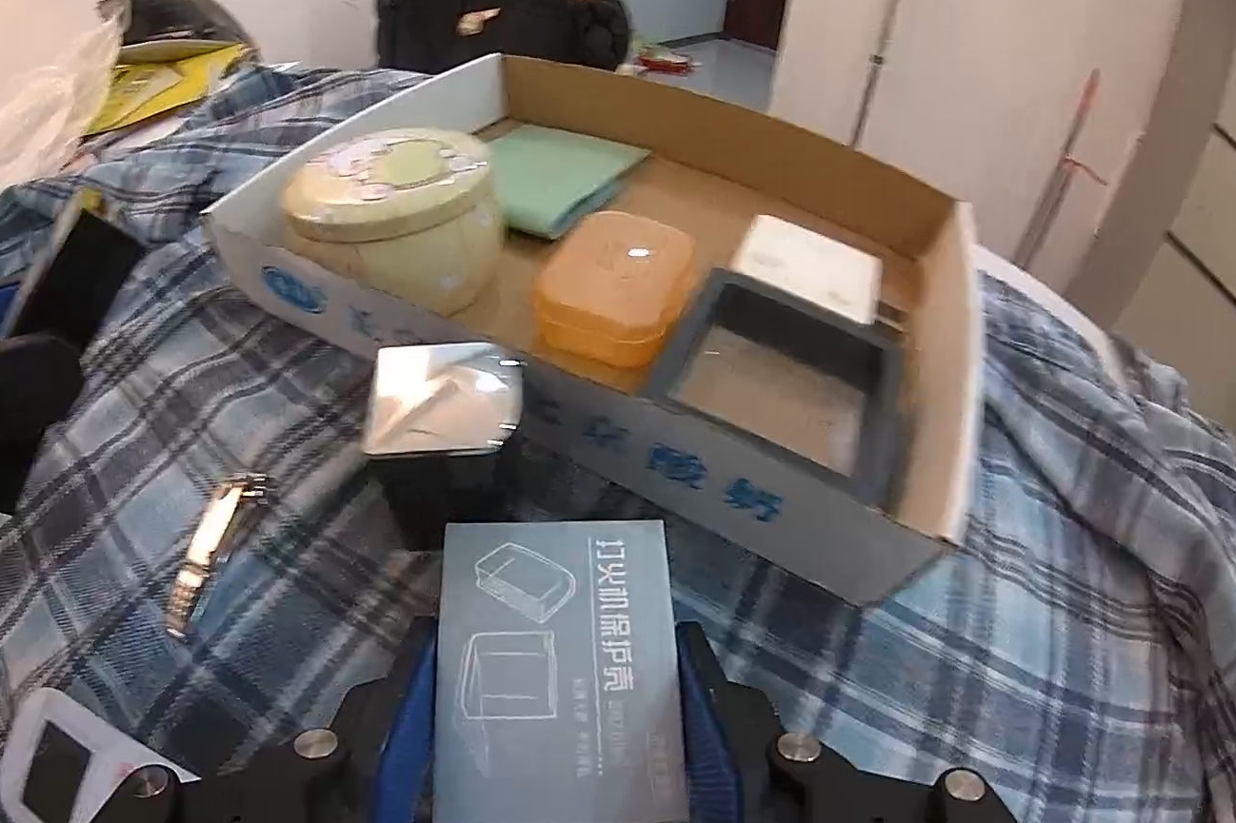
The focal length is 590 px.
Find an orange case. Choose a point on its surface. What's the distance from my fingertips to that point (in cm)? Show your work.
Where the fingertips would meet: at (554, 645), depth ~ 12.9 cm
Orange case: at (615, 287), depth ~ 16.6 cm
Ahead = object depth - fingertip depth = 16.6 - 12.9 = 3.7 cm
Right of the fingertips ~ 1.8 cm
Down from the fingertips ~ -9.5 cm
Straight-line distance = sqrt(ahead**2 + right**2 + down**2) = sqrt(3.7**2 + 1.8**2 + (-9.5)**2) = 10.4 cm
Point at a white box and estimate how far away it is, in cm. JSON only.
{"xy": [815, 268], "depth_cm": 17.4}
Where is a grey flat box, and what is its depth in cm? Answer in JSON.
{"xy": [558, 677], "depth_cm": 10.3}
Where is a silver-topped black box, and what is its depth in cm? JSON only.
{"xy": [444, 421], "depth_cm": 11.3}
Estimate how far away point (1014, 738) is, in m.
0.110
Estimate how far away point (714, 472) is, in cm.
12.4
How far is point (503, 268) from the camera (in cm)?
19.9
